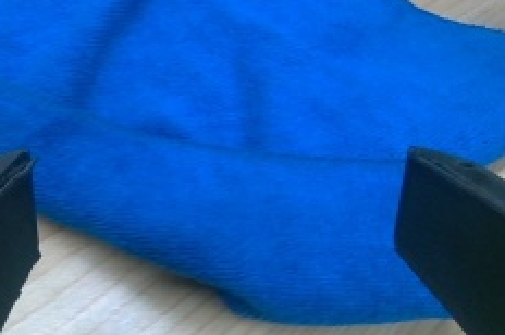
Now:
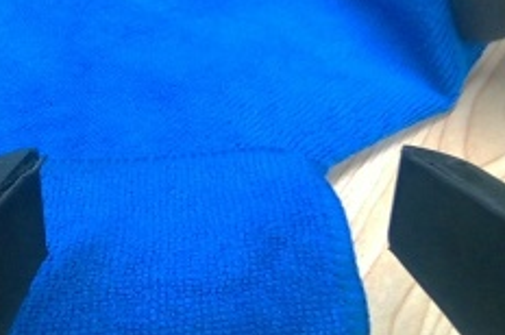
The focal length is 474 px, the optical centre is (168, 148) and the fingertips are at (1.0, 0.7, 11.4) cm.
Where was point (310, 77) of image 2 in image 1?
[437, 109]
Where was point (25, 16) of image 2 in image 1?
[198, 37]
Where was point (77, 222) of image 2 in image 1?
[280, 199]
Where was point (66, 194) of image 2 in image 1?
[266, 177]
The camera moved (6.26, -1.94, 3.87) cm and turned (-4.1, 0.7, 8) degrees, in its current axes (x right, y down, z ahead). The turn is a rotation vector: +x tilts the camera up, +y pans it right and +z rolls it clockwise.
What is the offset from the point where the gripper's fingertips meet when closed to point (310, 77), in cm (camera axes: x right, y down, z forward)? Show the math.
In image 1: (437, 109)
Lens distortion: small
Without the rotation = (437, 109) rotated by (4.1, -0.7, -8) degrees = (422, 38)
Parallax in x = 422 - 310 = 112 px
Pixels from centre = 422 - 168 = 254 px
Depth = (focal length * move right - pixels from centre * move ahead) / parallax = (474 * 6.26 - 254 * 3.87) / 112 = (2967.24 - 982.98) / 112 = 1984.26 / 112 = 17.7 cm
Right of the camera = (x - centre x) * depth / focal length = (310 - 168) * 17.7 / 474 = 5.3 cm
Down from the camera = (y - centre y) * depth / focal length = (77 - 148) * 17.7 / 474 = -2.7 cm
From the fingertips = (right, down, depth) - fingertips = (5.3, -2.7, 17.7) - (1.0, 0.7, 11.4) = (4.3, -3.4, 6.3) cm
Between the fingers? no
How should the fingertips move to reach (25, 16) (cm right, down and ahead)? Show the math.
In image 1: (198, 37)
Lens distortion: small
Without the rotation = (198, 37) rotated by (4.1, -0.7, -8) degrees = (174, -2)
Parallax in x = 174 - 25 = 149 px
Pixels from centre = 174 - 168 = 6 px
Depth = (focal length * move right - pixels from centre * move ahead) / parallax = (474 * 6.26 - 6 * 3.87) / 149 = (2967.24 - 23.22) / 149 = 2944.02 / 149 = 19.8 cm
Right of the camera = (x - centre x) * depth / focal length = (25 - 168) * 19.8 / 474 = -6.0 cm
Down from the camera = (y - centre y) * depth / focal length = (16 - 148) * 19.8 / 474 = -5.5 cm
From the fingertips = (right, down, depth) - fingertips = (-6.0, -5.5, 19.8) - (1.0, 0.7, 11.4) = (-7.0, -6.2, 8.4) cm
Between the fingers? no
